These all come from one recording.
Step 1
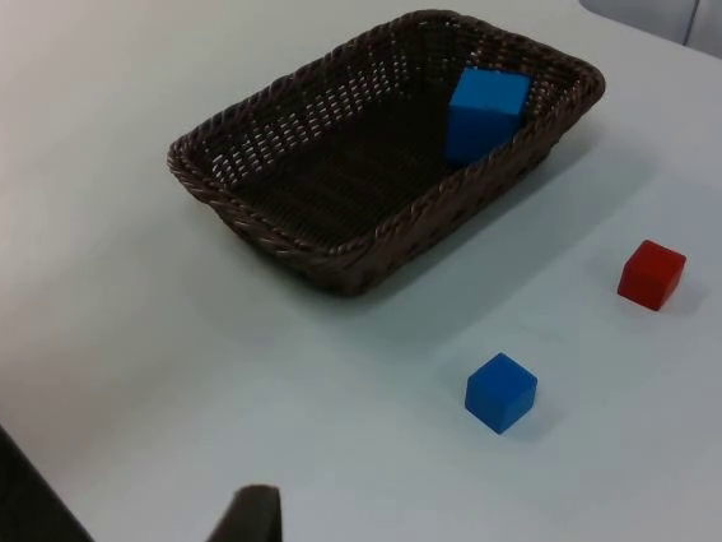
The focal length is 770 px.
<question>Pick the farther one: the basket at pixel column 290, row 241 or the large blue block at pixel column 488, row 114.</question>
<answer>the large blue block</answer>
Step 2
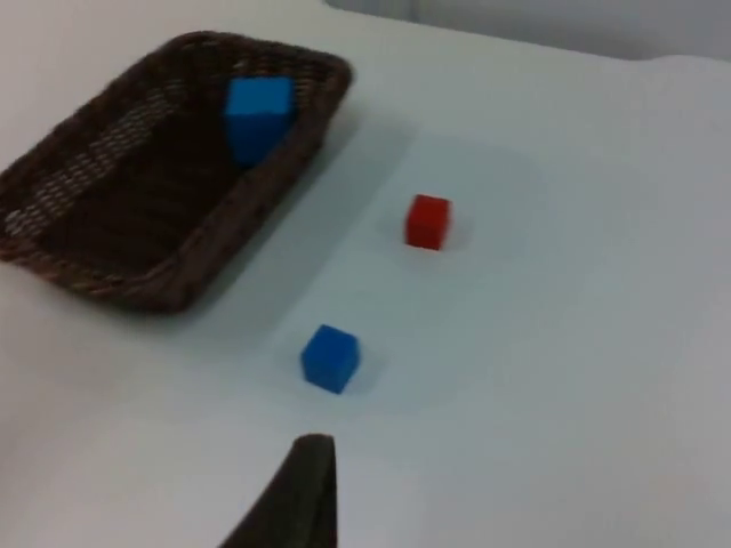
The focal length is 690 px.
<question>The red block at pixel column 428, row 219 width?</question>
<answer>3.5 cm</answer>
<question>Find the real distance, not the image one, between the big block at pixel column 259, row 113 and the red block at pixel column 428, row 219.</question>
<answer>16.6 cm</answer>
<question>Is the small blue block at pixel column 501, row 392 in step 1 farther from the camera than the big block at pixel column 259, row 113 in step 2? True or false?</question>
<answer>false</answer>
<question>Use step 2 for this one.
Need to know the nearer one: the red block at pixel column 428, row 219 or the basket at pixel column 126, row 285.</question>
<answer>the basket</answer>
